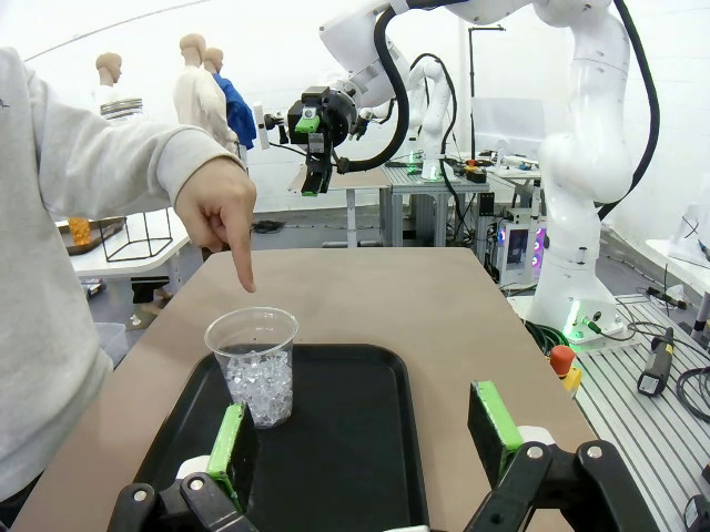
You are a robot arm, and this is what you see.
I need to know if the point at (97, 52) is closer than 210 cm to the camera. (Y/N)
N
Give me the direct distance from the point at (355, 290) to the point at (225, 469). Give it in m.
The distance is about 0.597 m.
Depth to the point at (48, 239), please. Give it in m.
It's 0.419 m away.
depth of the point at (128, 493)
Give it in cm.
Depth: 8.6 cm.
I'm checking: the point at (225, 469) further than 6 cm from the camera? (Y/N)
Y
